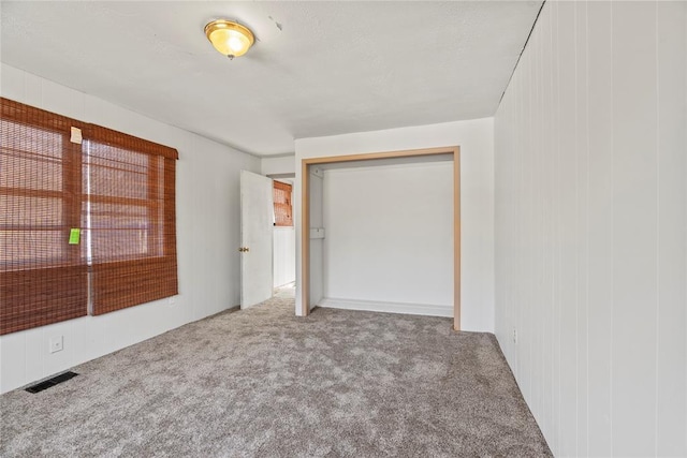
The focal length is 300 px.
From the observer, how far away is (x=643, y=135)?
2.79 feet

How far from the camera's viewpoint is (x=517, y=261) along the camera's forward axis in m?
2.22

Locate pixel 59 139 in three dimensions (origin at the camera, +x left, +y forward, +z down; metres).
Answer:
(2.42, 2.53, -0.76)

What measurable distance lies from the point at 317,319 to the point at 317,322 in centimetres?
14

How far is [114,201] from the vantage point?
2.95 m

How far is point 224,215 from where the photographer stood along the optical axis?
4.47 metres

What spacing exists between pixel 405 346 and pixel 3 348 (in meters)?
3.23

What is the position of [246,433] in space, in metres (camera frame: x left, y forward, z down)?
(0.56, 1.72, 1.19)

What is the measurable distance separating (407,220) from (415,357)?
6.91 feet

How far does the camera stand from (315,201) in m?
4.52

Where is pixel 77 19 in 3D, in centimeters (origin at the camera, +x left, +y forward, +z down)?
(158, 177, -125)

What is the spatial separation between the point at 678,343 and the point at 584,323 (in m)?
0.49

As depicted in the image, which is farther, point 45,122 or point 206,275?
point 206,275

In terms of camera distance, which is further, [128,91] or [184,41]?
[128,91]

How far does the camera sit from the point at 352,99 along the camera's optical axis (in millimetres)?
2855

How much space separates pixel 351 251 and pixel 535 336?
9.98ft

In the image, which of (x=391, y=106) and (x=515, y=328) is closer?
(x=515, y=328)

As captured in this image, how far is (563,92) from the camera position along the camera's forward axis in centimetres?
138

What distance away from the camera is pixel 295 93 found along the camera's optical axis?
8.98 ft

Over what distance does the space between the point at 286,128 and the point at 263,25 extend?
6.11 ft

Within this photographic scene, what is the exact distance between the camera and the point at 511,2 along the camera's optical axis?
5.38ft

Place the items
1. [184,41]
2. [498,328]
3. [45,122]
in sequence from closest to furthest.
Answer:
1. [184,41]
2. [45,122]
3. [498,328]

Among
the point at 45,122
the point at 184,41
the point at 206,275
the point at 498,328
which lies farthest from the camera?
the point at 206,275
